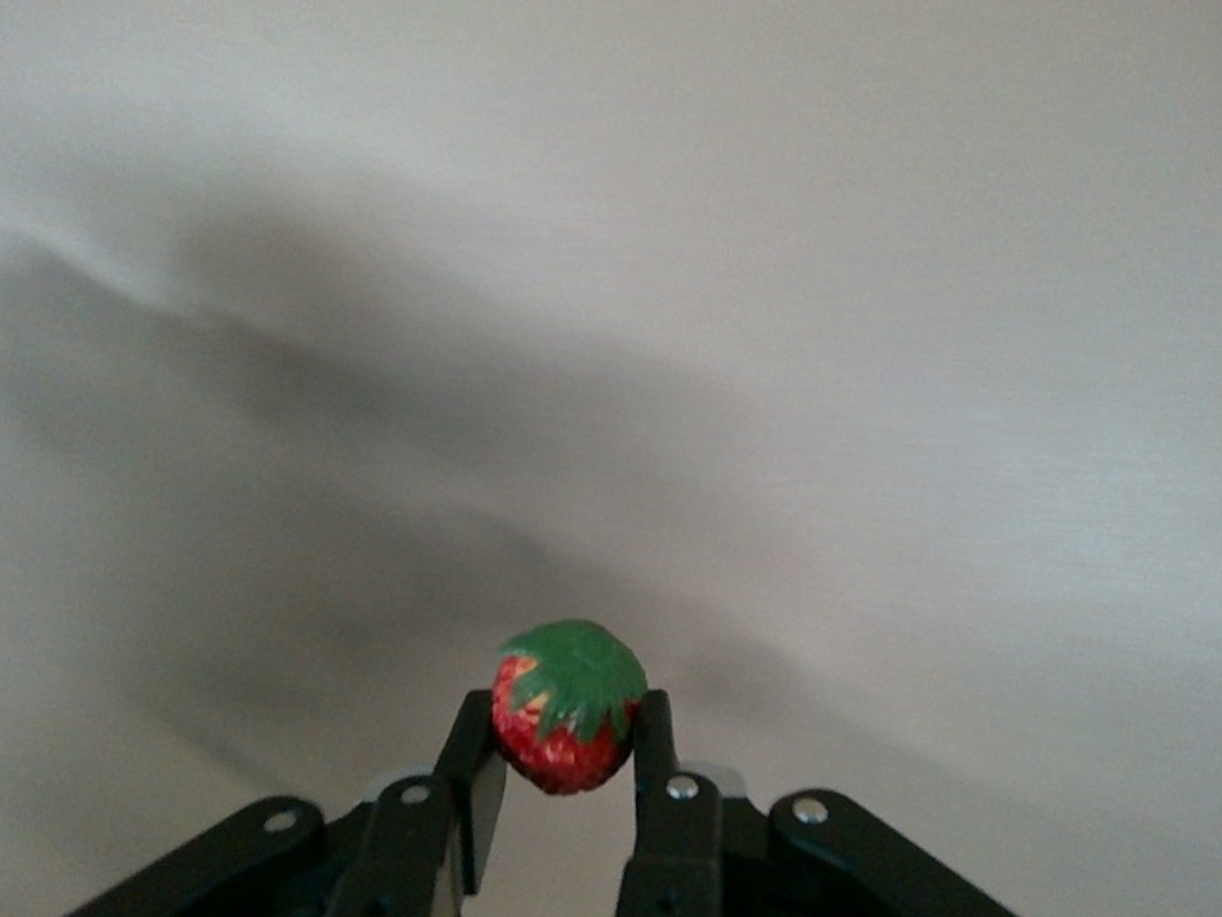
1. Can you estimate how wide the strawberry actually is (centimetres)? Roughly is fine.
3 centimeters
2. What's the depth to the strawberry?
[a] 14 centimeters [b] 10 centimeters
a
